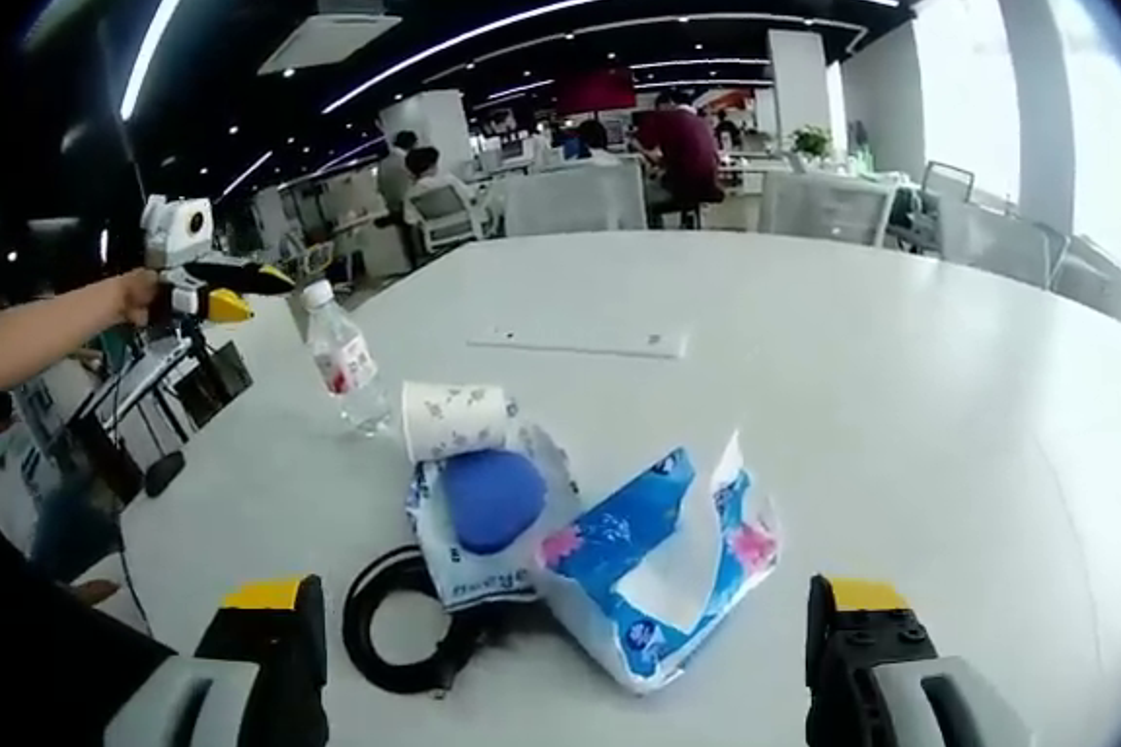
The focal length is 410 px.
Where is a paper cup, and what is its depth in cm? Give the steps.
Location: (446, 419)
Endpoints: (403, 422), (506, 422)
Apparent span = 506 - 403 = 103 px
True span: about 8.6 cm
Depth = focal length * true span / apparent span = 410 * 8.6 / 103 = 34.2 cm
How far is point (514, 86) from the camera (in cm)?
445.3
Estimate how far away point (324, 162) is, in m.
4.656
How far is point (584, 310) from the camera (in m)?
0.612
